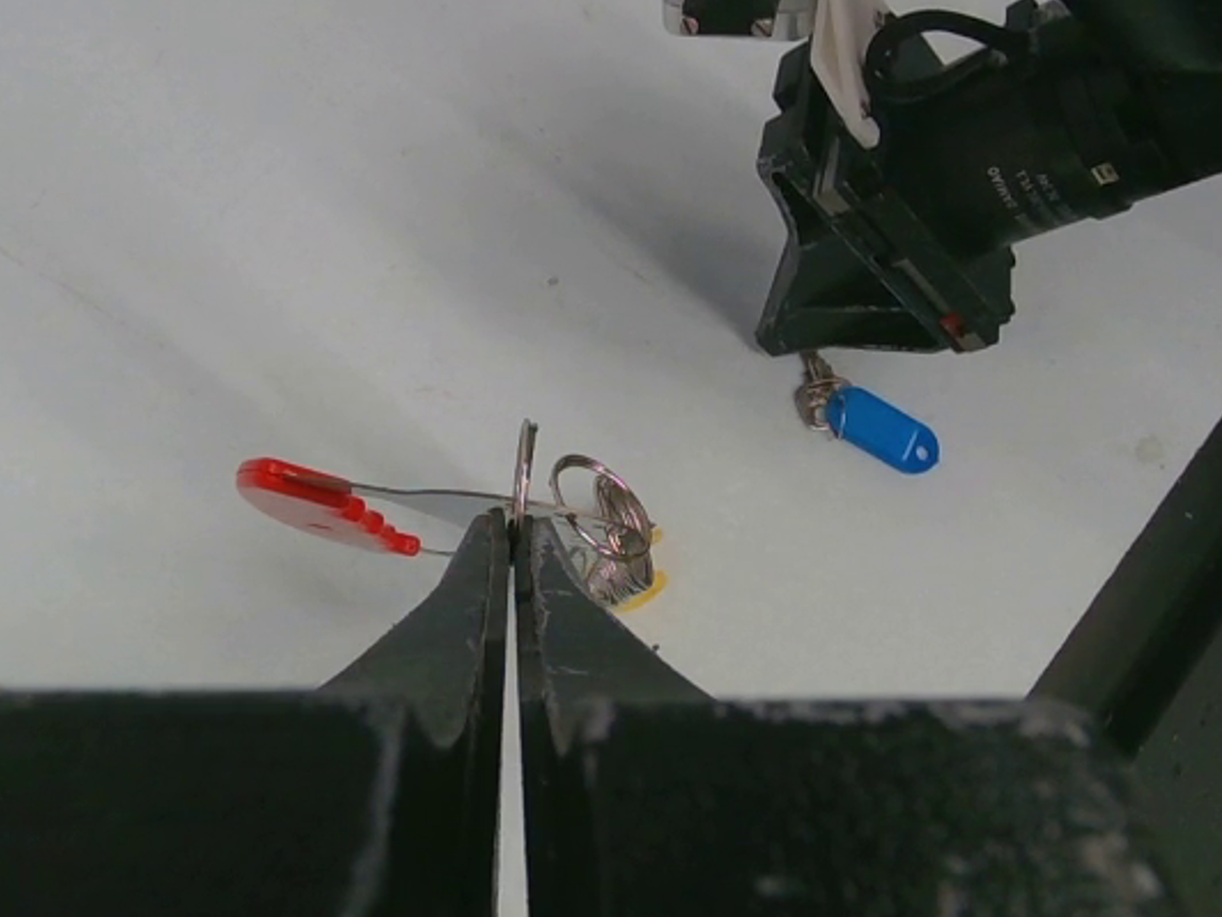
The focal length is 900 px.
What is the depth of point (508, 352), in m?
0.370
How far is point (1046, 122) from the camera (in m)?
0.227
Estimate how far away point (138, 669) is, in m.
0.334
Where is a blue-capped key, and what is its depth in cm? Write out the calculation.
Pixel: (860, 417)
Opposite edges: (830, 400), (935, 461)
Apparent span = sqrt((935 - 830)**2 + (461 - 400)**2) = 121 px
Physical span ~ 4.9 cm
Distance = focal length * physical span / apparent span = 900 * 4.9 / 121 = 36.4 cm
